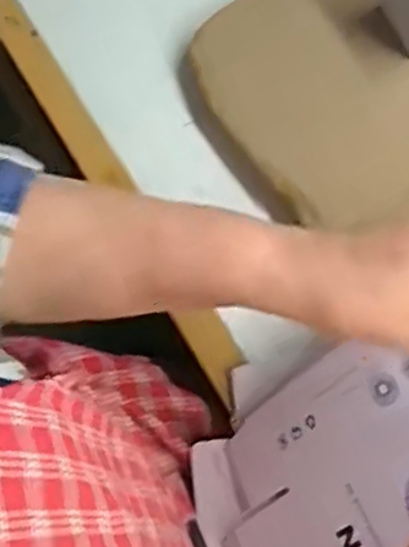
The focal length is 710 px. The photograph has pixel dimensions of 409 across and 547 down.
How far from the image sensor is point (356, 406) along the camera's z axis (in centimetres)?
41.8

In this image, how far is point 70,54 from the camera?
0.562 m

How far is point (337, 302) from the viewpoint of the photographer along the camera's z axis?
11.94 inches

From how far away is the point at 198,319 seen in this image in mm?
477

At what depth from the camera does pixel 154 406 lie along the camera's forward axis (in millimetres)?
498

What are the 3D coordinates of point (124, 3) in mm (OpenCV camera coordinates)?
(-65, -219, 553)

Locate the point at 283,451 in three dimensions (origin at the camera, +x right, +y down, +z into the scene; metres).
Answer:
(0.049, 0.105, 0.452)

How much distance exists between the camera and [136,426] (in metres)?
0.479

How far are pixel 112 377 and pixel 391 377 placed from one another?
189 mm

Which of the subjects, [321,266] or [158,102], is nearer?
[321,266]

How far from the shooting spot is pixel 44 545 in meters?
0.266

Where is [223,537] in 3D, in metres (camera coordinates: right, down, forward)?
(0.013, 0.163, 0.483)

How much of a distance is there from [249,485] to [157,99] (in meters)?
0.299

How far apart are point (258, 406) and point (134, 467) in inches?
4.43

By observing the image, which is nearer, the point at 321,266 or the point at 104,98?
the point at 321,266

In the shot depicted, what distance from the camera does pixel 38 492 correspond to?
269 mm

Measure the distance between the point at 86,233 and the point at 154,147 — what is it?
272 millimetres

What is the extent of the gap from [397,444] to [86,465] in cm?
18.5

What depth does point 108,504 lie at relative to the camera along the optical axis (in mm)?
307

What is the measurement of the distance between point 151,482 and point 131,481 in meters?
0.040

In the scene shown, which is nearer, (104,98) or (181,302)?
(181,302)
